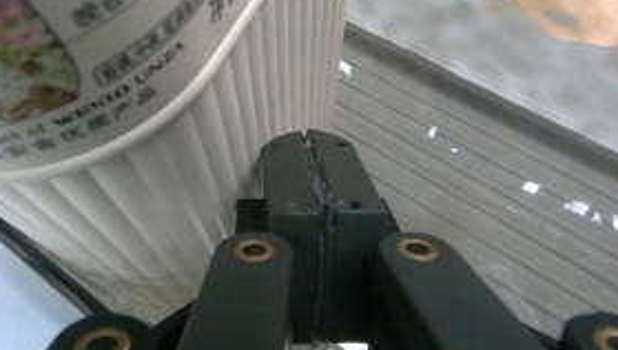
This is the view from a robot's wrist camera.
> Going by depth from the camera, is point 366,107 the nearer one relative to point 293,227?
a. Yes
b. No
b. No
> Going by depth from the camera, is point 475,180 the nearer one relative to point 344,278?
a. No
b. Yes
a. No
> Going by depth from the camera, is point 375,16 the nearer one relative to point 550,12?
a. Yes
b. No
b. No
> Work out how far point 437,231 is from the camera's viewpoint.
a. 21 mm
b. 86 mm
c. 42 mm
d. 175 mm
d. 175 mm
